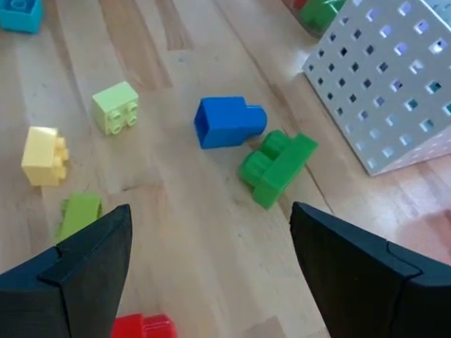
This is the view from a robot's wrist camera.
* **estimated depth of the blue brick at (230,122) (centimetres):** 25.4
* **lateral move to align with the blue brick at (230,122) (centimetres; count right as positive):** 2.2
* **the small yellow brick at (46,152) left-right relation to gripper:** left
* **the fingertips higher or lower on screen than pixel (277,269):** higher
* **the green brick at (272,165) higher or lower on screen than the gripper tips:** higher
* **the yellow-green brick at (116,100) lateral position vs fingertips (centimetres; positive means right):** -6.9
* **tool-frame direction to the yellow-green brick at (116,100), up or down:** up
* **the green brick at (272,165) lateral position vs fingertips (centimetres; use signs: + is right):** 5.2
